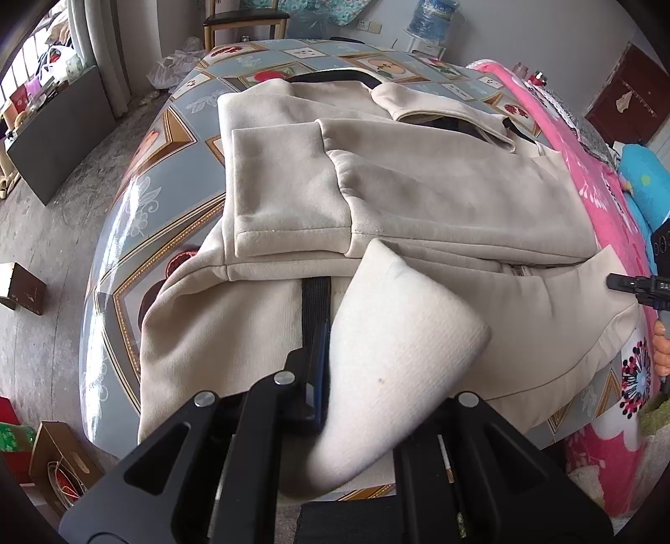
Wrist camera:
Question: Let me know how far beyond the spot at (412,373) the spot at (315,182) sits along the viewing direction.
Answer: Estimated 9.6 centimeters.

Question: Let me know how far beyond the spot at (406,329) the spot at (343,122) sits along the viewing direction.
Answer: Estimated 11.9 centimeters.

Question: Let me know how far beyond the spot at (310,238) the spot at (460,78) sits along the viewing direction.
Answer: Estimated 28.8 centimeters.

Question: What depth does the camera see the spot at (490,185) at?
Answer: The camera is 21.5 centimeters from the spot at (490,185).

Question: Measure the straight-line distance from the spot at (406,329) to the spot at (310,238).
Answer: approx 8.3 centimeters

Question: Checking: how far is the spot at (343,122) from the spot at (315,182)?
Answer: About 7.4 centimeters, straight-line.

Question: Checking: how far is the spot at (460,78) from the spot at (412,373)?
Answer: Straight line: 64.9 centimeters.

